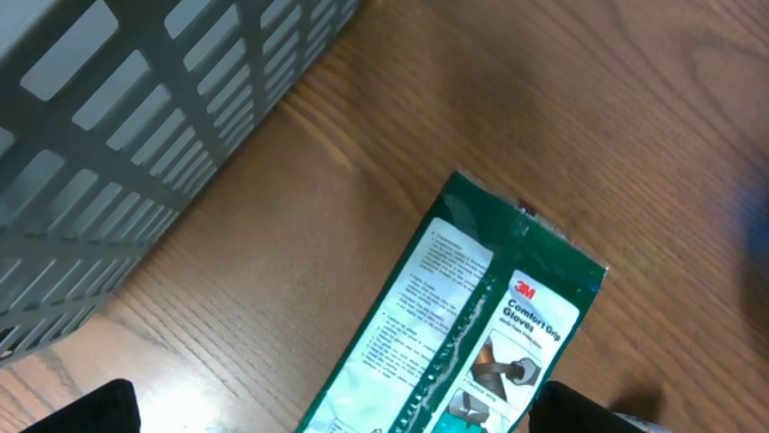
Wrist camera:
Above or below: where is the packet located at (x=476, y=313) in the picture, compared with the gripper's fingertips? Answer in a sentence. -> The packet located at (x=476, y=313) appears above the gripper's fingertips in the picture.
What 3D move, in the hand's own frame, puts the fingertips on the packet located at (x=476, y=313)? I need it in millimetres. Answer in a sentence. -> It's 104 mm to the right, 116 mm down and 202 mm forward in the gripper's frame.
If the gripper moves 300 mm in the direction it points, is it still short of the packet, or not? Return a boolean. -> False
